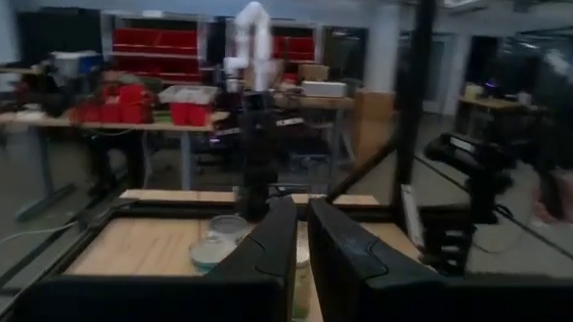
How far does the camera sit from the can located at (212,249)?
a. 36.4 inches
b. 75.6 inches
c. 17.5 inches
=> c
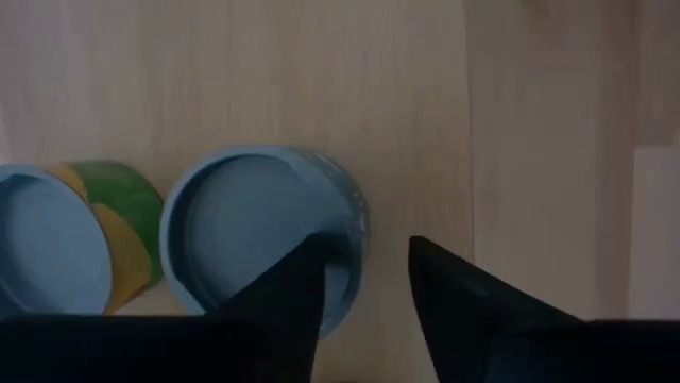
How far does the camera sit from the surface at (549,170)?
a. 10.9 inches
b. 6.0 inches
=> b
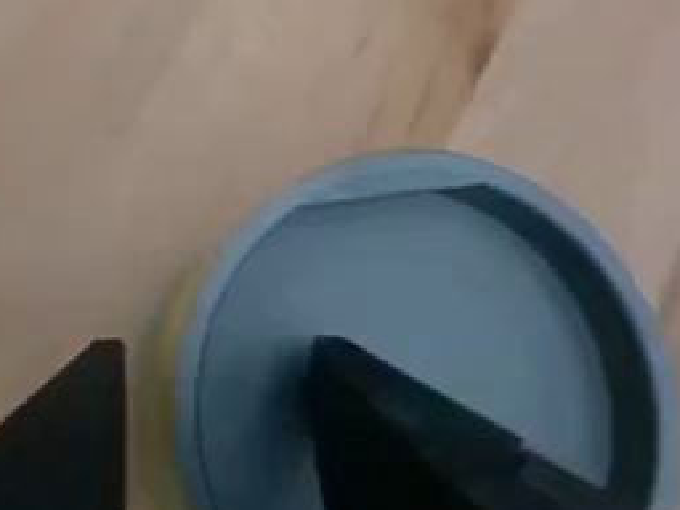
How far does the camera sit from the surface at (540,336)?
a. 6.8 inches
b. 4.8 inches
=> b
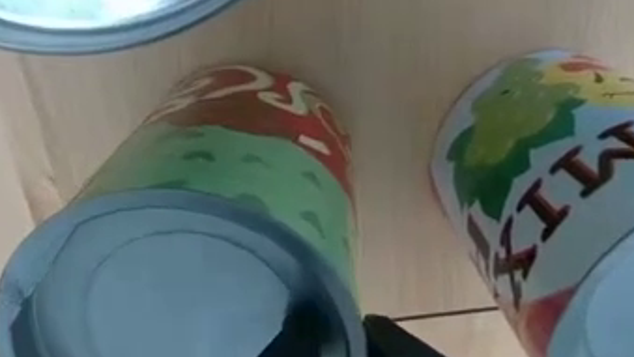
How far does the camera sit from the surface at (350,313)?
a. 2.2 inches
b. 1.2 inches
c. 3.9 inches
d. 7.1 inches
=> c
